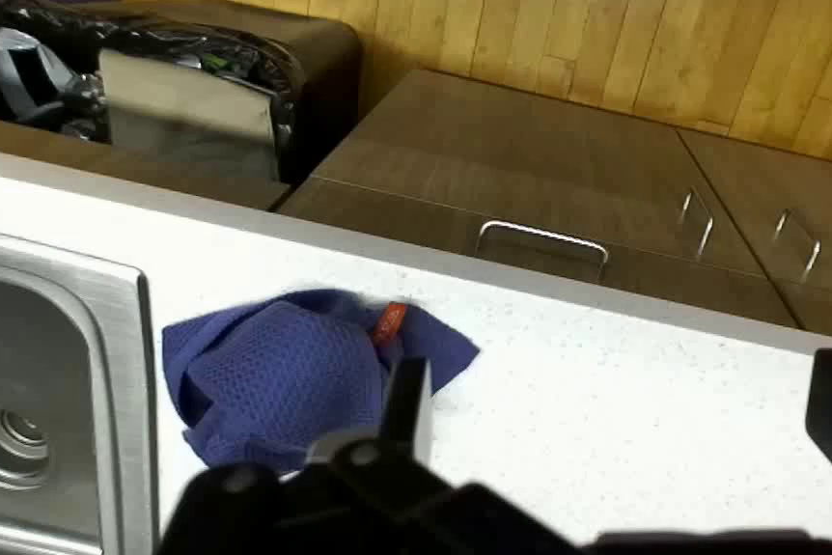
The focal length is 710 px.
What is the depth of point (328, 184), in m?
0.590
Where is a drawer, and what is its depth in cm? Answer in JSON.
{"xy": [425, 217], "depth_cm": 57.8}
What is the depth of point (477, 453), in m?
0.506
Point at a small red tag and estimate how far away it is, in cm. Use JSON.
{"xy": [389, 323], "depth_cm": 44.4}
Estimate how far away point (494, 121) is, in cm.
91.5
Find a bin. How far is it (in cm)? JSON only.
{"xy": [332, 69], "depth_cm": 93.7}
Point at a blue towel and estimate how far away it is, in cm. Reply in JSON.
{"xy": [278, 375], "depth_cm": 40.0}
